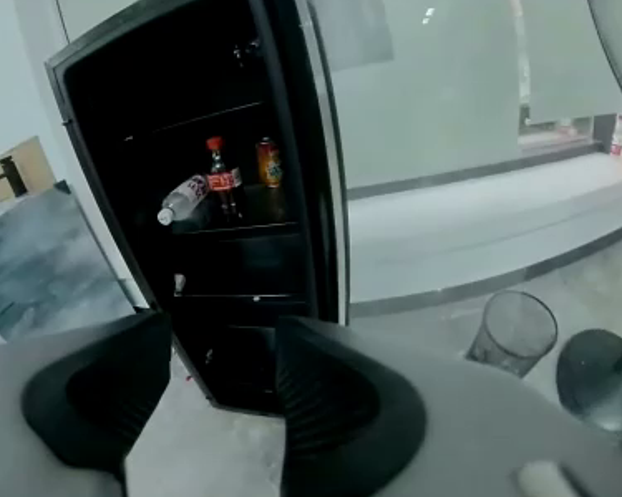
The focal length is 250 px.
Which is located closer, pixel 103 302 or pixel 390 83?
pixel 390 83

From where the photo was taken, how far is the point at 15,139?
1.472 feet

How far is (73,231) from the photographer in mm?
616

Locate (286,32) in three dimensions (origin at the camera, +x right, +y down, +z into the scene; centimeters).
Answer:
(-0.7, -17.3, 16.2)

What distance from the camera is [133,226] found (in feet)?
1.225

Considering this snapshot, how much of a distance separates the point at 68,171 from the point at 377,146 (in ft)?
3.463

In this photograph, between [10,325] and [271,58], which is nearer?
[271,58]

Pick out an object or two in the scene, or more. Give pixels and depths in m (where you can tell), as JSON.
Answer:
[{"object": "clear bin", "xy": [513, 333]}, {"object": "can", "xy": [271, 164], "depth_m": 0.521}, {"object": "soda bottle", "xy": [218, 176], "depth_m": 0.387}]

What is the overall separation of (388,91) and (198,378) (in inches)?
37.23

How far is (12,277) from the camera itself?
1.279 feet

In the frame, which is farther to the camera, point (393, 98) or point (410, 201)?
point (410, 201)

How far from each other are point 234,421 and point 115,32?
0.979 metres

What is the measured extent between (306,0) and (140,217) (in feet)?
1.410

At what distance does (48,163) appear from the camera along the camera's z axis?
536 mm

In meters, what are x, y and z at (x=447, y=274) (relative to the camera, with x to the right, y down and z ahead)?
(0.509, 0.106, 0.977)

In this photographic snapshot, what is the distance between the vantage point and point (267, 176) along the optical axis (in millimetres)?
538

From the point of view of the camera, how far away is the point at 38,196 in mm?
466

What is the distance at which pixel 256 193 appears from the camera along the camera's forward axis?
55.5 centimetres
